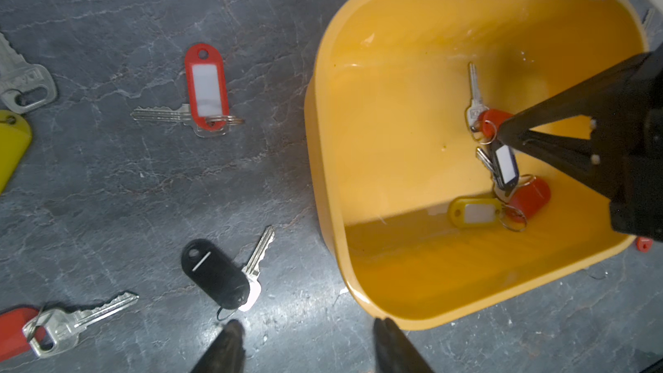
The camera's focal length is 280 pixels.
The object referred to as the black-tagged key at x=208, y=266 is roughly 50 mm long.
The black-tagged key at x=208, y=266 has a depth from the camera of 171 mm.
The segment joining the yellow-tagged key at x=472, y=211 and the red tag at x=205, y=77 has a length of 219 mm.
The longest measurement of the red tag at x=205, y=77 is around 50 mm.
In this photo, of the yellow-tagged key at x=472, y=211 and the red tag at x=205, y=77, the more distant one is the yellow-tagged key.
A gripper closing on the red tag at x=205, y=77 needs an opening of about 22 mm.
